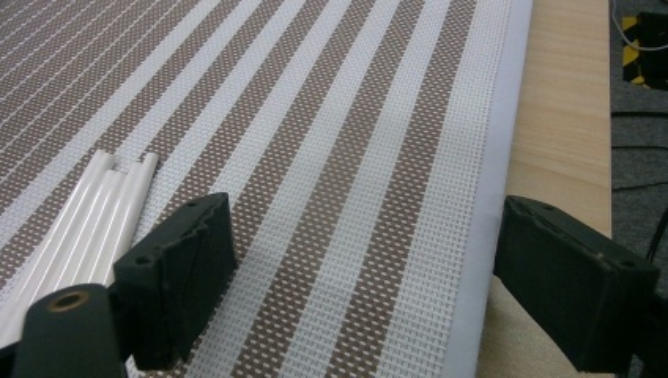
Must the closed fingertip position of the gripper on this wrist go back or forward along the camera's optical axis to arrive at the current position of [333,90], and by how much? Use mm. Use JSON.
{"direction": "forward", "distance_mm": 24}

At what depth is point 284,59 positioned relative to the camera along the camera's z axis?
0.149 metres

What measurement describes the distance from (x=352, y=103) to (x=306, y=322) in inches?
3.19

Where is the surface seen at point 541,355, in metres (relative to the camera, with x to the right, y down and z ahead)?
(0.059, 0.047, 0.096)

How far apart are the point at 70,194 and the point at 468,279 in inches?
5.36

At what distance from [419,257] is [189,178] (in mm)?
82

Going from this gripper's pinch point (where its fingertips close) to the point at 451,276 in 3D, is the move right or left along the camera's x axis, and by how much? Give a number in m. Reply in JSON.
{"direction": "right", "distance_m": 0.024}

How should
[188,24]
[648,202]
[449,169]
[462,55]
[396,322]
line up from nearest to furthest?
[396,322]
[449,169]
[462,55]
[188,24]
[648,202]

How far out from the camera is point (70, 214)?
11.3 centimetres

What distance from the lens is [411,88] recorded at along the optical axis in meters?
0.133

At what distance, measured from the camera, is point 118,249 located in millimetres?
106

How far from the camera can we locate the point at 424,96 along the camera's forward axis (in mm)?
131

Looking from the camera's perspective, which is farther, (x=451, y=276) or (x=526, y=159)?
(x=526, y=159)

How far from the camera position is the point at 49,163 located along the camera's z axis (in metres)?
0.130

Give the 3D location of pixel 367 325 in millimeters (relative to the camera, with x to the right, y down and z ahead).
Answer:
(9, 36, 91)

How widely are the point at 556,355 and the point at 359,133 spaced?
90mm

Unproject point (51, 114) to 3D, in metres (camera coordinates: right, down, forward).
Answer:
(-0.120, -0.032, 0.144)

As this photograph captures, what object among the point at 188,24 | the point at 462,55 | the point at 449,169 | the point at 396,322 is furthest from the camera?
the point at 188,24

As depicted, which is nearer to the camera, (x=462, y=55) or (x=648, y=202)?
(x=462, y=55)

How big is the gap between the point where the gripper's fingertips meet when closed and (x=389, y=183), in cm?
1.3

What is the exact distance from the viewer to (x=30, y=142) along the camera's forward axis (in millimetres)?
136

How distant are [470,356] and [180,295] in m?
0.070

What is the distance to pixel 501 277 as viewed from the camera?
0.088 metres

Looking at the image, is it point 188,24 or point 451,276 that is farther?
point 188,24

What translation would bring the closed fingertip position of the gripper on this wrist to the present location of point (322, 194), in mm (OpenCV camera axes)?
(-13, -5, 0)

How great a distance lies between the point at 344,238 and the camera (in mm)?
104
